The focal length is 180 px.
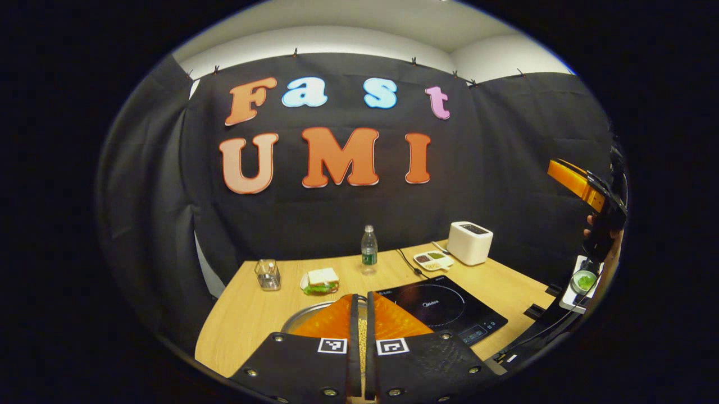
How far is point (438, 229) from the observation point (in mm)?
863

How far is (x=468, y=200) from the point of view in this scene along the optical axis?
85.2 centimetres
